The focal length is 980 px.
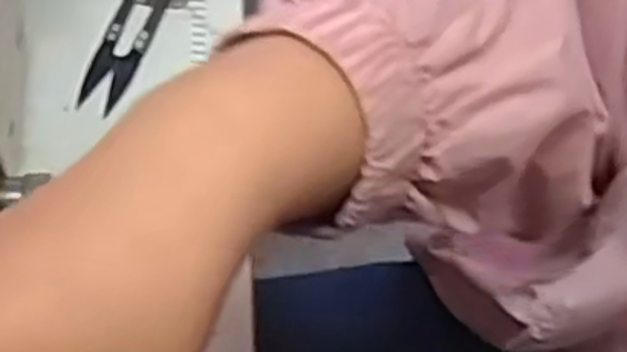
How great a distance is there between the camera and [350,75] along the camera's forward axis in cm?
27.0

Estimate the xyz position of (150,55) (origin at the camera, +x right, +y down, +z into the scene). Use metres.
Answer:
(-0.076, -0.056, 0.458)

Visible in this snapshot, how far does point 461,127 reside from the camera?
0.959ft

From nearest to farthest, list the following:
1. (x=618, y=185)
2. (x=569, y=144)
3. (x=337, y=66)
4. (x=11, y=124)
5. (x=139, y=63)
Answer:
(x=337, y=66)
(x=569, y=144)
(x=618, y=185)
(x=11, y=124)
(x=139, y=63)

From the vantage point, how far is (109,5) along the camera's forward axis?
46.9 cm

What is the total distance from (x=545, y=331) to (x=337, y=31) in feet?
0.552

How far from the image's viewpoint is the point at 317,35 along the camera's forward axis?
27.5 cm

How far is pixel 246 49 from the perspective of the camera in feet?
0.928

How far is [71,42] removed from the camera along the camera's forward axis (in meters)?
0.463

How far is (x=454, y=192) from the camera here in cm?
31.3

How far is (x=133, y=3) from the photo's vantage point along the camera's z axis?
1.528ft

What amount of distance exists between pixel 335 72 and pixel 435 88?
0.117 ft

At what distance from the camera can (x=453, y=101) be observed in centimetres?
29.1

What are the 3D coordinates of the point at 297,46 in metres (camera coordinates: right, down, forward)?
(-0.005, -0.036, 0.275)

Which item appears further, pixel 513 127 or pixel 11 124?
pixel 11 124

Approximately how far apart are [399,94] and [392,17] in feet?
0.072

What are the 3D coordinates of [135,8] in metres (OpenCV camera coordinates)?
(-0.085, -0.080, 0.465)

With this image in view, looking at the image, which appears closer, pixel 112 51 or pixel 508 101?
pixel 508 101

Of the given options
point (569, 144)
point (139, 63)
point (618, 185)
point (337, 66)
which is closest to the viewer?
point (337, 66)

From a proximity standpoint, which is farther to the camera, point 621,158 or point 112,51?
point 112,51

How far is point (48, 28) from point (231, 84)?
0.223 meters

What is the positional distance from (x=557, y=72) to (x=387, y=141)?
0.193ft
